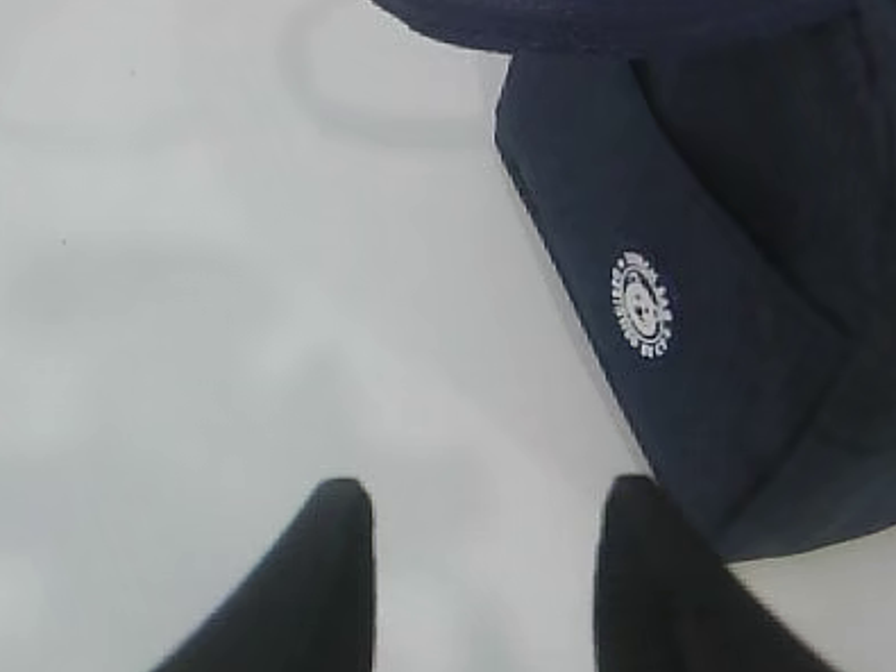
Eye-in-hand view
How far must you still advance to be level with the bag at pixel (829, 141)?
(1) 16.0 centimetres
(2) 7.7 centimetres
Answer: 1
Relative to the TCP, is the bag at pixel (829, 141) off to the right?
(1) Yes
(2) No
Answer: 1
